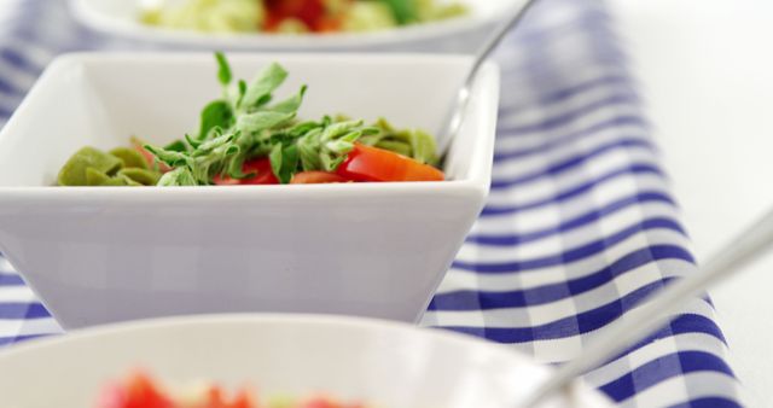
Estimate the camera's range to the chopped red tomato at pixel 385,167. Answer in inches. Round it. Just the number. 22
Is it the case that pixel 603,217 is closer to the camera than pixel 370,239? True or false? false
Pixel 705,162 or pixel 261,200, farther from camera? pixel 705,162
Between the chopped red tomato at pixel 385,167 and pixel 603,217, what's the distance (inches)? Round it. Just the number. 5
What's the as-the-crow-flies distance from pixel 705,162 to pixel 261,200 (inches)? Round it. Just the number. 11
